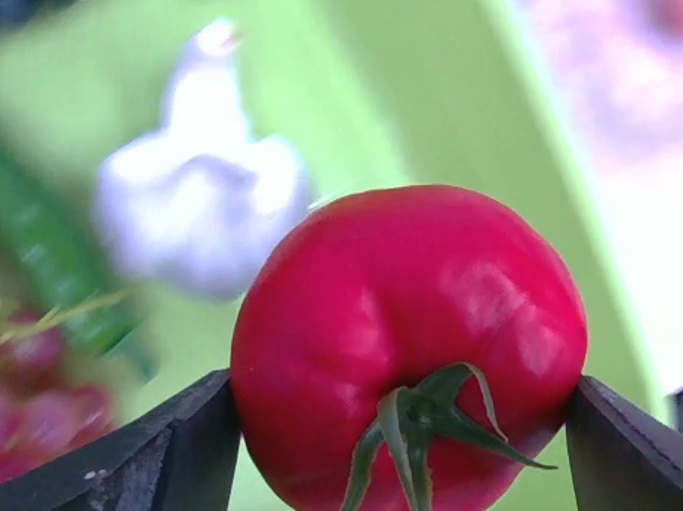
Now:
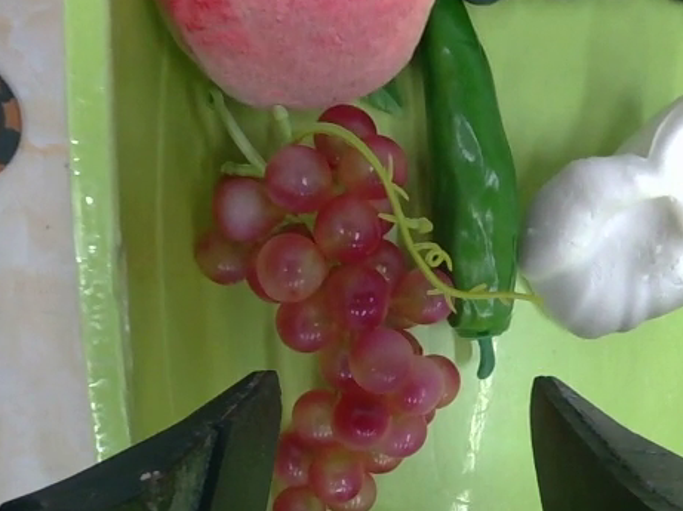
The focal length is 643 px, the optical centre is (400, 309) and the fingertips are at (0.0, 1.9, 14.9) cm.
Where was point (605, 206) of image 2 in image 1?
[150, 189]
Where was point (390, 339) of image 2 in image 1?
out of view
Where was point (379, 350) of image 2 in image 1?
out of view
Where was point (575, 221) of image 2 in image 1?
[133, 213]
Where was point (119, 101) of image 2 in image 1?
out of view
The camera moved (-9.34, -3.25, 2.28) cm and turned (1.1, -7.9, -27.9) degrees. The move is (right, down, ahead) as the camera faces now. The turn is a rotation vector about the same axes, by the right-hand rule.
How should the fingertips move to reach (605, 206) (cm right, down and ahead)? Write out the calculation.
Same point in image 1: (150, 189)
Lens distortion: small
Without the rotation = (150, 189) rotated by (-1.1, 7.9, 27.9) degrees = (323, 127)
Parallax in x = 323 − 605 = -282 px
Pixels from centre = 323 − 400 = -77 px
Depth = (focal length × move right − pixels from centre × move ahead) / parallax = (643 × (-9.34) − (-77) × 2.28) / (-282) = (-6005.62 − (-175.56)) / (-282) = -5830.06 / (-282) = 20.7 cm
Right of the camera = (x − centre x) × depth / focal length = (605 − 400) × 20.7 / 643 = 6.6 cm
Down from the camera = (y − centre y) × depth / focal length = (206 − 309) × 20.7 / 643 = -3.3 cm
From the fingertips = (right, down, depth) − fingertips = (6.6, -3.3, 20.7) − (0.0, 1.9, 14.9) = (6.6, -5.2, 5.8) cm
Between the fingers? no
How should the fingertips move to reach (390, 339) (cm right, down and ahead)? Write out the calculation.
Same point in image 1: out of view, so can't triangulate
Depth by eye ≈ 17.6 cm
Right of the camera = (x − centre x) × depth / focal length = (390 − 400) × 17.6 / 643 = -0.3 cm
Down from the camera = (y − centre y) × depth / focal length = (339 − 309) × 17.6 / 643 = 0.8 cm
From the fingertips = (right, down, depth) − fingertips = (-0.3, 0.8, 17.6) − (0.0, 1.9, 14.9) = (-0.3, -1.1, 2.7) cm
Between the fingers? no
